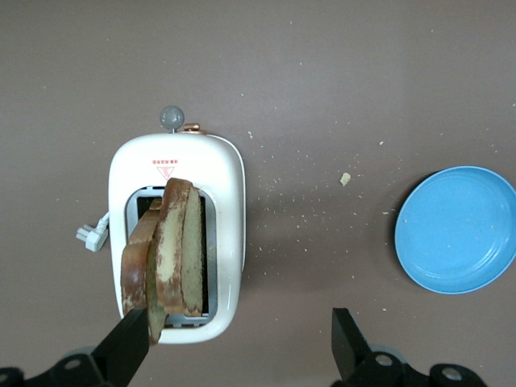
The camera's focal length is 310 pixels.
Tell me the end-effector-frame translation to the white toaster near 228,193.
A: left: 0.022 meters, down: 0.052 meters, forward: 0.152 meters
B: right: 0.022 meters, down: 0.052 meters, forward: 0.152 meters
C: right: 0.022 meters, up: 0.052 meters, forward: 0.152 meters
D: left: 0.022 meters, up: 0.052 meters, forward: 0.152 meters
D
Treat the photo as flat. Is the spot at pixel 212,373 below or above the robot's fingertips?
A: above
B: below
B
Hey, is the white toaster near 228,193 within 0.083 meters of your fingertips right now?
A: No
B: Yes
A
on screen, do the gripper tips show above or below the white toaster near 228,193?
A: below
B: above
A
